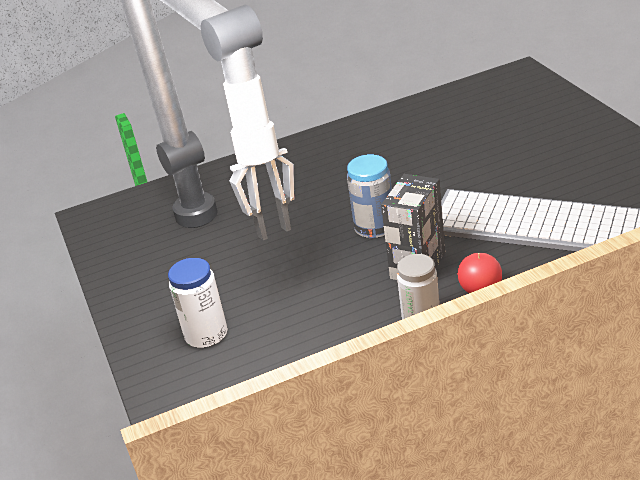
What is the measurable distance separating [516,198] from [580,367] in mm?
714

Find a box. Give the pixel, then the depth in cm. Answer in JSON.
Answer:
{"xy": [413, 220], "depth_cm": 156.8}

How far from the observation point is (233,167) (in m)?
1.50

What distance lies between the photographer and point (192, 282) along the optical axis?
1511 mm

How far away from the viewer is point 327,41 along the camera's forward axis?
4.57 metres

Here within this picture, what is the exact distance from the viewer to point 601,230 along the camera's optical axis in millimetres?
1671

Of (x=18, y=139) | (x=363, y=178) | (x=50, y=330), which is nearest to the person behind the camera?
(x=363, y=178)

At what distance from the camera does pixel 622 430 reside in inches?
47.31

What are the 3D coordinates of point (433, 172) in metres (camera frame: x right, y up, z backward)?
(0.224, 0.133, -1.922)

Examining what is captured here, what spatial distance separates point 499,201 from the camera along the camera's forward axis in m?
1.78

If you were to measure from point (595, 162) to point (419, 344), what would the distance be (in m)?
1.02

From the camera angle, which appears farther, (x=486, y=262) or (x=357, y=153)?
(x=357, y=153)

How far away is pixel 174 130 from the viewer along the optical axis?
1.78 meters

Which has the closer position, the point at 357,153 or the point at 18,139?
the point at 357,153

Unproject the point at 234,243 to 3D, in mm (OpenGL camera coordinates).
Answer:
(-160, -7, -1820)

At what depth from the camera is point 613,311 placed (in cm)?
107.8

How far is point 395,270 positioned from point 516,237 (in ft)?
0.73

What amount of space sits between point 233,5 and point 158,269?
3.55m
